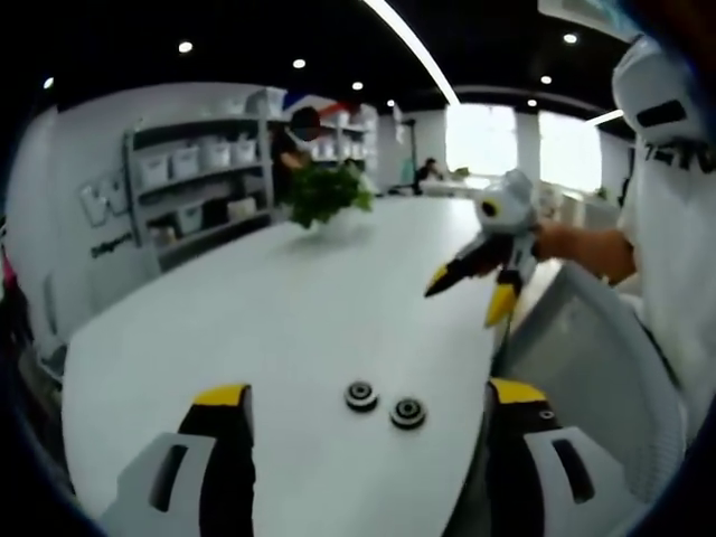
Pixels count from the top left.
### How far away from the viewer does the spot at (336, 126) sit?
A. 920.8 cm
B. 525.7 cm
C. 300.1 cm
C. 300.1 cm

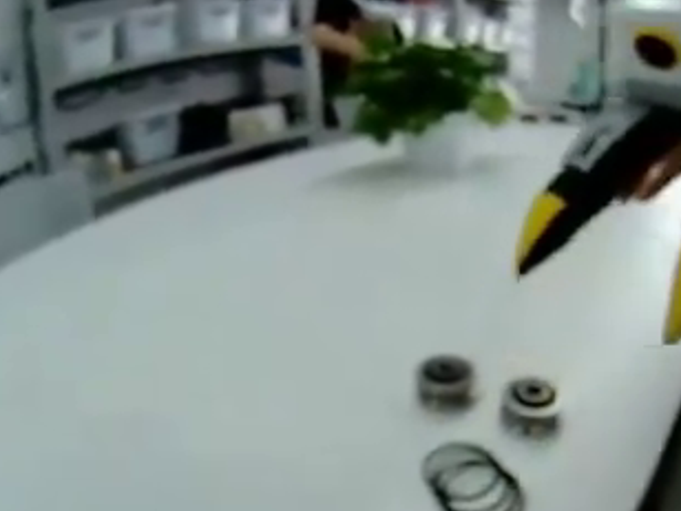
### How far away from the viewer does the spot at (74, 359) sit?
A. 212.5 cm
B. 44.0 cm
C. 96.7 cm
B. 44.0 cm

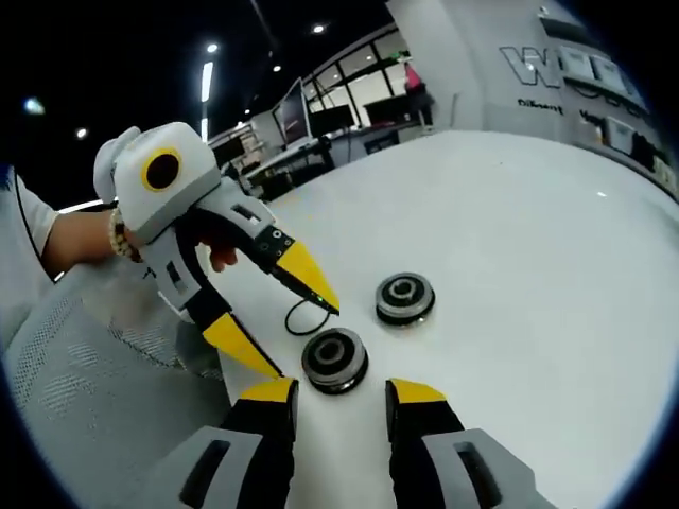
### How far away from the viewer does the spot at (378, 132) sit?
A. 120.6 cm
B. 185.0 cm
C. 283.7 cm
B. 185.0 cm

